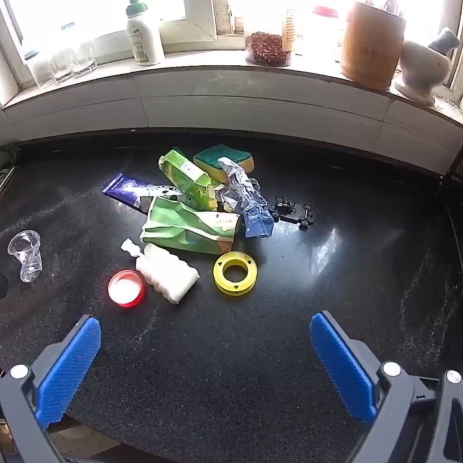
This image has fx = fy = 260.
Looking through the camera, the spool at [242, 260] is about 0.34 m away.
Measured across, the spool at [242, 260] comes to 0.06 m.
